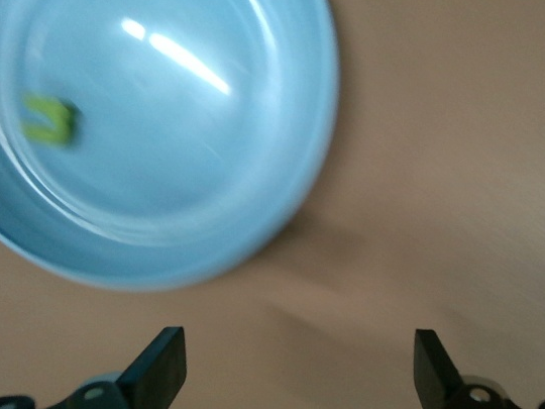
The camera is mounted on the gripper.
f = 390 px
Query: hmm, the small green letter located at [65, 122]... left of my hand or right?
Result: left
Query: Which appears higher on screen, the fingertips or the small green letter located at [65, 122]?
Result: the small green letter located at [65, 122]
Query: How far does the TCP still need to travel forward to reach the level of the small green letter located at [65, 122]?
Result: approx. 0.033 m
